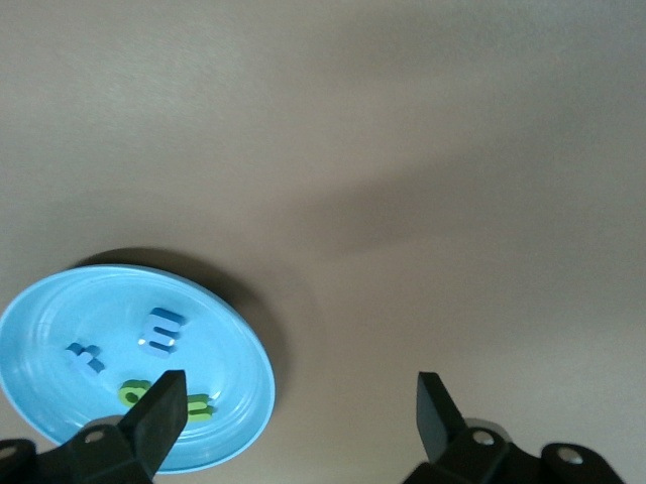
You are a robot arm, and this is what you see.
Let me know whether the sky blue plate at <61, 304> is farther from the camera than 14 inches. Yes or no?
Answer: No
Which has the larger depth value, the spot at pixel <46, 356> or the spot at pixel <516, 99>?
Answer: From the camera's viewpoint, the farther of the spot at pixel <46, 356> and the spot at pixel <516, 99> is the spot at pixel <46, 356>.
Could you estimate how far the spot at pixel <210, 80> is from the camera?
Answer: The photo places the spot at pixel <210, 80> at a depth of 8.7 inches.
Please report the distance between the lens and the spot at pixel <510, 287>.
Answer: From the viewpoint of this photo, the spot at pixel <510, 287> is 11.1 inches away.
Depth reading at the spot at pixel <513, 119>?
Answer: Measured from the camera, the spot at pixel <513, 119> is 9.1 inches away.
Could you check if the spot at pixel <335, 68> is closer to the camera than 14 inches? Yes or no?
Answer: Yes
How far into the scene is the spot at pixel <151, 238>, counting from the camera?
Answer: The camera sees the spot at pixel <151, 238> at a depth of 10.3 inches.
Measure the straight-line distance from the sky blue plate at <61, 304> to the spot at pixel <516, 99>.
Answer: The straight-line distance between the sky blue plate at <61, 304> and the spot at pixel <516, 99> is 13.0 inches.
